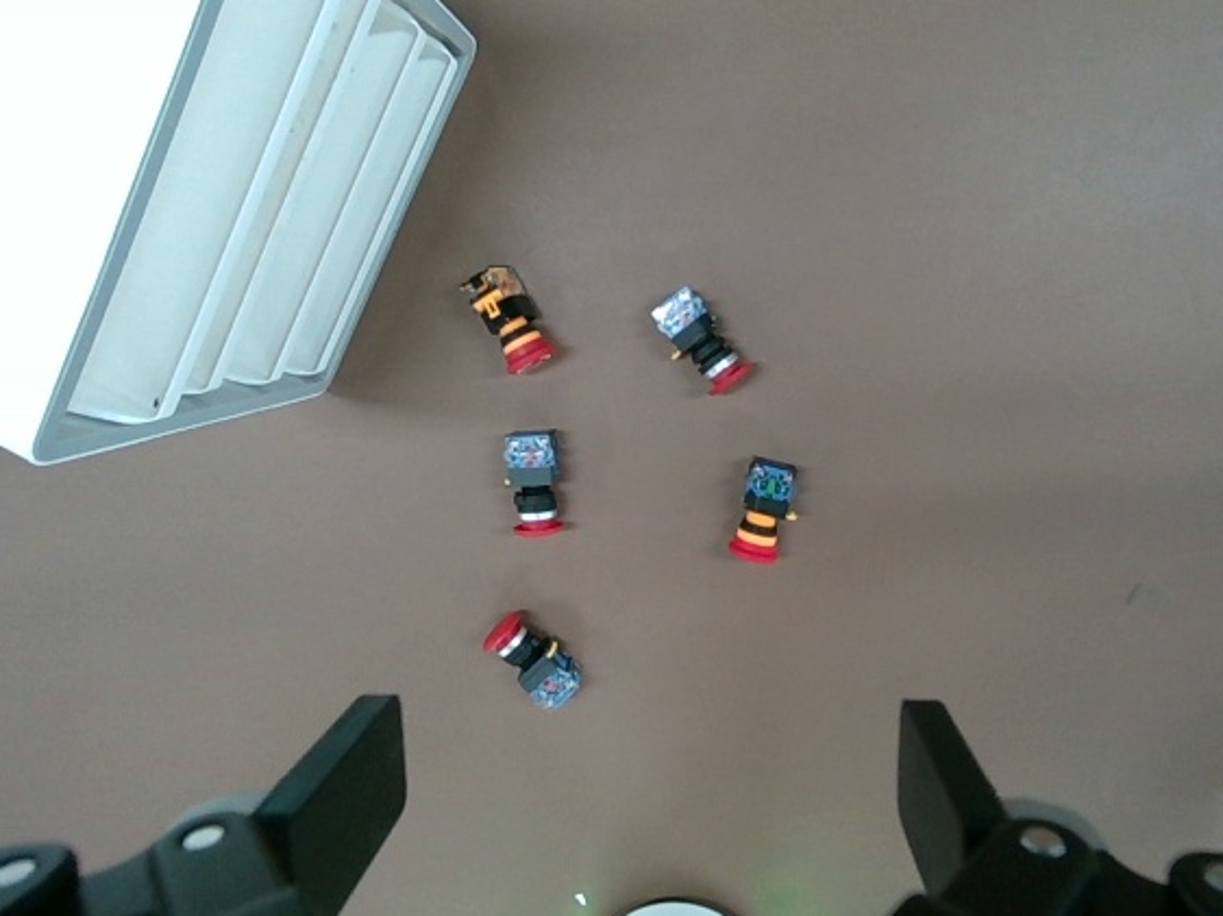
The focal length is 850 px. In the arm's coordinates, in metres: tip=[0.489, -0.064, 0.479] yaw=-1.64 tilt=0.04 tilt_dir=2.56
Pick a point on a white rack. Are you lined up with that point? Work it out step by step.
White rack: at (316, 77)
Spot straight below the gripper: (704, 430)
Offset right in the image ≈ -0.197 m
Offset up in the image ≈ 0.215 m
Image right, in the arm's axes = (cos(yaw), sin(yaw)) = (cos(-1.64), sin(-1.64)) = (-0.069, -0.998)
Image up, in the arm's axes = (-sin(yaw), cos(yaw)) = (0.998, -0.069)
Move = offset right · image right + offset up · image up = -0.197 · (-0.069, -0.998) + 0.215 · (0.998, -0.069) = (0.228, 0.182) m
New position = tip + move = (0.489, -0.064) + (0.228, 0.182) = (0.717, 0.118) m
Length of the move = √(0.228² + 0.182²) = 0.292 m
Lined up (within 0.02 m)? 0.292 ≥ 0.02, so no
